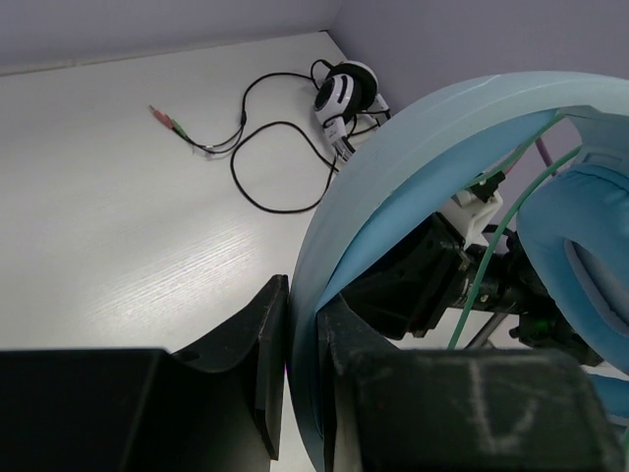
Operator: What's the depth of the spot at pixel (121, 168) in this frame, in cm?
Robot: Roughly 52.4 cm from the viewpoint.
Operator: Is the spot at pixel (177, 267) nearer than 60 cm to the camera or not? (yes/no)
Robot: Yes.
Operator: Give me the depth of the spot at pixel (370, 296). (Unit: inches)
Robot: Close to 12.7 in.
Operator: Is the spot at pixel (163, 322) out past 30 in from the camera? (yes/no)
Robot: No.
